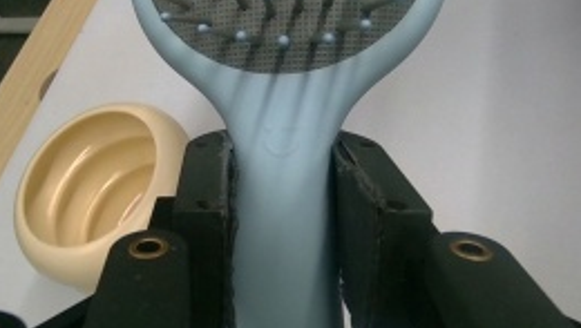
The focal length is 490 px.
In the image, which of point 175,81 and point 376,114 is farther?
point 175,81

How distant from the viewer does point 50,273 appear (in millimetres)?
227

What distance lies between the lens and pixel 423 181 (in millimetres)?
304

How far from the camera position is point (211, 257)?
6.8 centimetres

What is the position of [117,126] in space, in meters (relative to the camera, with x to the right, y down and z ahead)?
(-0.097, -0.021, 0.263)

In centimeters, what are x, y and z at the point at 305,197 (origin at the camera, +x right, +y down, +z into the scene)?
(0.2, 0.6, 8.4)

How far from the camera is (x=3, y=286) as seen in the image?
0.34 m

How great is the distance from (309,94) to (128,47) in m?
0.39

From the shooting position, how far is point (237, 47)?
82 millimetres

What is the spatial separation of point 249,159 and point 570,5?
337 mm

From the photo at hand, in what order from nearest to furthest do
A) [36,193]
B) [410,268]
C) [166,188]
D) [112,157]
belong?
[410,268]
[166,188]
[36,193]
[112,157]

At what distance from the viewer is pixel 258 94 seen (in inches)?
3.30

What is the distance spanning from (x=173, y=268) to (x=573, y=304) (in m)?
0.26

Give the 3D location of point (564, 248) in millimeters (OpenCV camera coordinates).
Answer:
(140, 43, 270)

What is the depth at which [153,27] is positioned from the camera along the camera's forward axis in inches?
3.23

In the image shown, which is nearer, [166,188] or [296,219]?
[296,219]

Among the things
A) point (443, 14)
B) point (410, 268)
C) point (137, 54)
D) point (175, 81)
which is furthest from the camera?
point (137, 54)

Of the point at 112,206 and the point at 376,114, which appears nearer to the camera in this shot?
the point at 112,206

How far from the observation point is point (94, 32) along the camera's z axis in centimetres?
45.3

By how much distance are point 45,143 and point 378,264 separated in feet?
0.79

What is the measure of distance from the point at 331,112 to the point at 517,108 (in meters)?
0.27

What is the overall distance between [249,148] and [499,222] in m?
0.23

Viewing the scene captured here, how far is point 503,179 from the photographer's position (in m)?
0.29
